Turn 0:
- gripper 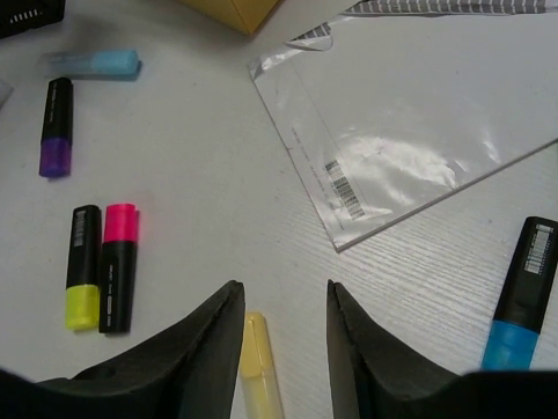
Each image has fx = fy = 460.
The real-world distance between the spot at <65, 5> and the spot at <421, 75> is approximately 0.40 m.
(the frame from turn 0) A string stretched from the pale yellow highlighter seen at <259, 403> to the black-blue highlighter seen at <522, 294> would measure 0.18 m.
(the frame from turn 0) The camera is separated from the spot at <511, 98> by 0.32 m.
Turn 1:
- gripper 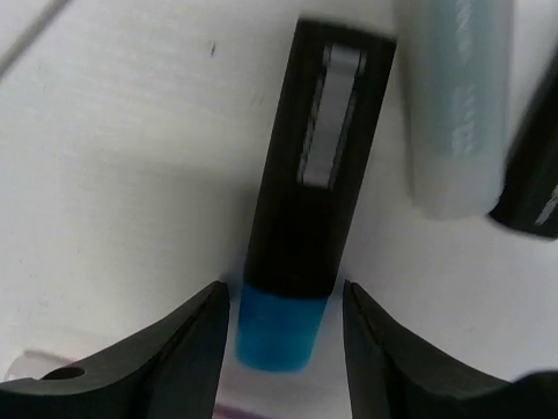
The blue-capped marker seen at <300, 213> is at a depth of 0.12 m.
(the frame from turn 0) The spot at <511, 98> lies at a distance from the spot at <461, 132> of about 0.04 m.
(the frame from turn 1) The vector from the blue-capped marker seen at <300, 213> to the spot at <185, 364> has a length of 0.05 m.
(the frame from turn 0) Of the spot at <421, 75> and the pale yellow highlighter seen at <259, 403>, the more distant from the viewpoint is the spot at <421, 75>.
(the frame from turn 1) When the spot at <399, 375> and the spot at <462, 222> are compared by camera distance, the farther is the spot at <462, 222>.
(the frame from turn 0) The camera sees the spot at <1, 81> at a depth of 0.50 m.
